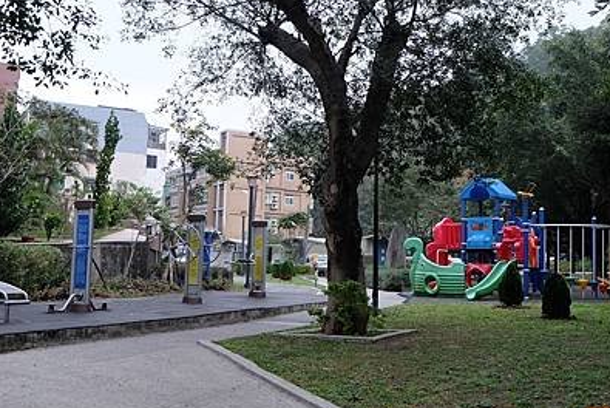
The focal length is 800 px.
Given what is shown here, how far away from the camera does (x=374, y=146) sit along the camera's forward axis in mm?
13289

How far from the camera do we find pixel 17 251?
18984 millimetres

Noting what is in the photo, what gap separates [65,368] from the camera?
33.0 ft

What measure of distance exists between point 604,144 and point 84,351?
2202 cm

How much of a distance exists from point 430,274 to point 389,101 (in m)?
14.3

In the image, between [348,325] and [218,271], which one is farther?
[218,271]

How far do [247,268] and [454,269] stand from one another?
7467mm

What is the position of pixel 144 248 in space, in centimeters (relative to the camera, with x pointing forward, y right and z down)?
(2543, -504, 138)

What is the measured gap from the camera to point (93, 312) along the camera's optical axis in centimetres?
1615

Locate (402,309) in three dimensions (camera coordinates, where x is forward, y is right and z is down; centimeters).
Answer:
(2025, 247, 268)

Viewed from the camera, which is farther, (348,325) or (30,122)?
(30,122)

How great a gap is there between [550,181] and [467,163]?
62.6ft

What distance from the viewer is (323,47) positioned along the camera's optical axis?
12858 millimetres

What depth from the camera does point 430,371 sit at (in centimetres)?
937

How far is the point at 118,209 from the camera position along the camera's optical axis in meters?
37.1

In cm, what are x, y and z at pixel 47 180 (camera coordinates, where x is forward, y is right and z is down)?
(3578, -1136, -106)

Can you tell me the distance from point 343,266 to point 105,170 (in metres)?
25.6

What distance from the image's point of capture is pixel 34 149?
27.5 metres

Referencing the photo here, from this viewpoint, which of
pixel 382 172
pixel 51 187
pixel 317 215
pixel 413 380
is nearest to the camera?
pixel 413 380

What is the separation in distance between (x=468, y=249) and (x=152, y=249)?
35.0ft

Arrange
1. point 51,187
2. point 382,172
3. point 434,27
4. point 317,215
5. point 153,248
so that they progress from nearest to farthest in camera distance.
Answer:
point 434,27, point 382,172, point 153,248, point 51,187, point 317,215

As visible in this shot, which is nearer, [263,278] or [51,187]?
[263,278]

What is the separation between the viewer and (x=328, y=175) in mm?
13279
